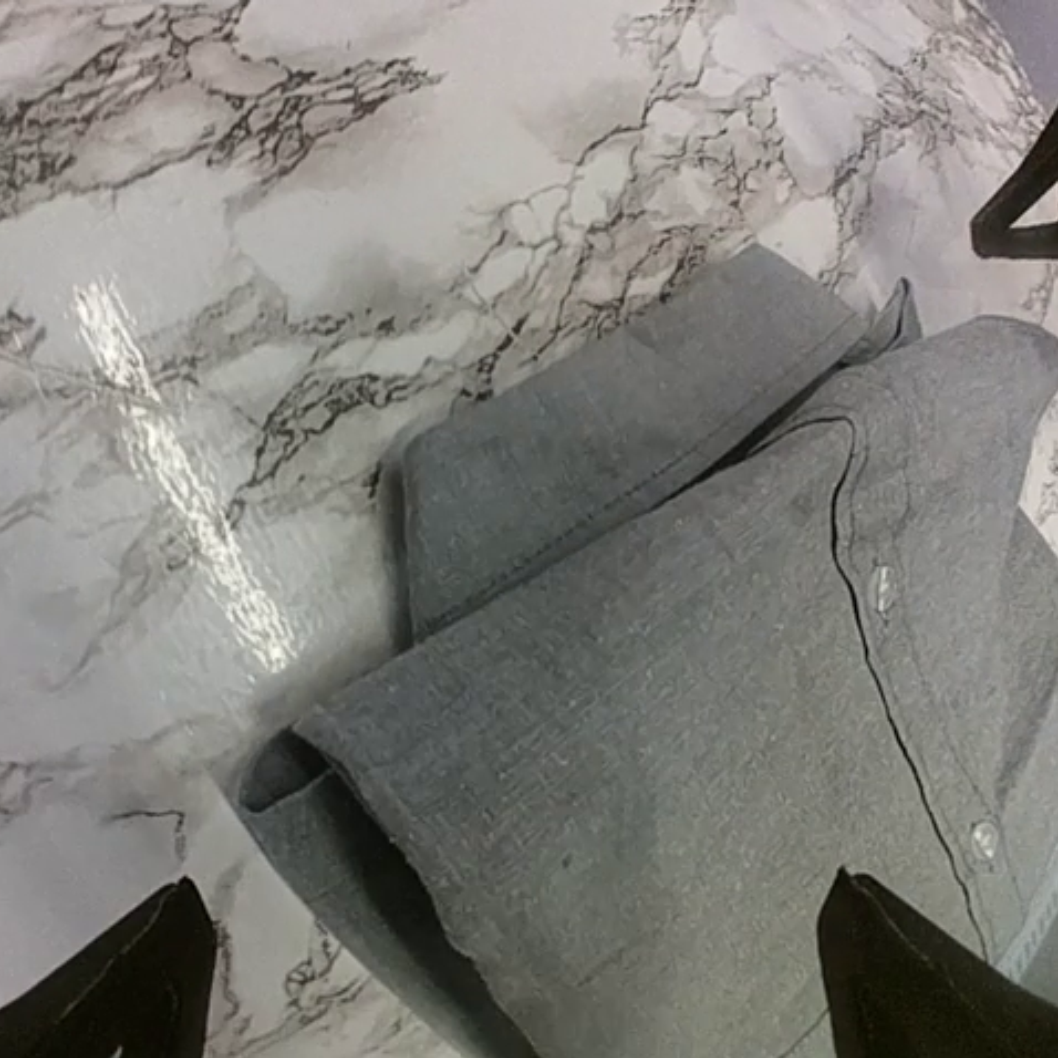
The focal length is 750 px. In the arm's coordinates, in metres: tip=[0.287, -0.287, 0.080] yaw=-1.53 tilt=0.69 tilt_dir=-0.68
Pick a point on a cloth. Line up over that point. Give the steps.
Cloth: pixel (802, 665)
Where the gripper would land: (445, 879)
Gap right in the picture ≈ 0.088 m
Gap up in the picture ≈ 0.029 m
Picture right, in the arm's axes = (cos(yaw), sin(yaw)) = (cos(-1.53), sin(-1.53)) = (0.041, -0.999)
Picture up, in the arm's axes = (-sin(yaw), cos(yaw)) = (0.999, 0.041)
Move = gap right * picture right + gap up * picture up = 0.088 * (0.041, -0.999) + 0.029 * (0.999, 0.041) = (0.033, -0.087) m
Goal = tip + move = (0.287, -0.287) + (0.033, -0.087) = (0.320, -0.374) m
Distance to move = sqrt(0.033^2 + (-0.087)^2) = 0.093 m
Lined up before moving (within 0.02 m)? 0.093 >= 0.02, so no
